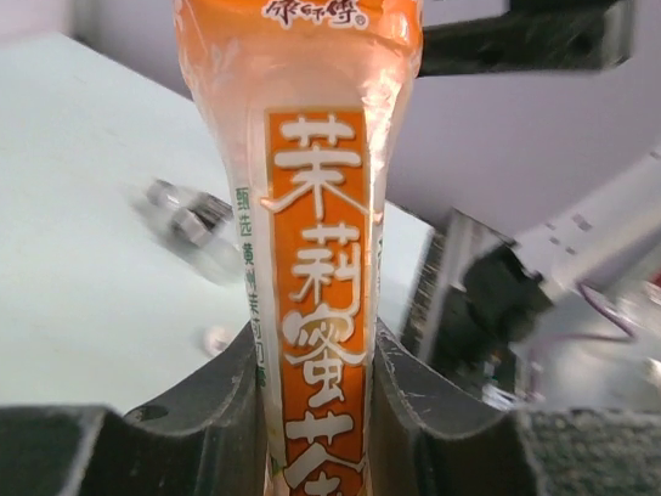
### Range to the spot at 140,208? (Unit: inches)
22.2 in

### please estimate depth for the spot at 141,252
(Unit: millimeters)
517 mm

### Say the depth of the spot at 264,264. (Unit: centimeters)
10.1 cm

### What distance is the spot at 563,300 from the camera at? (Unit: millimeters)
742 mm

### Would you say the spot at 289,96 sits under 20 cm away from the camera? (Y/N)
Y

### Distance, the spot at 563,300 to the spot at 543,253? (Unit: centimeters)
32.4 cm

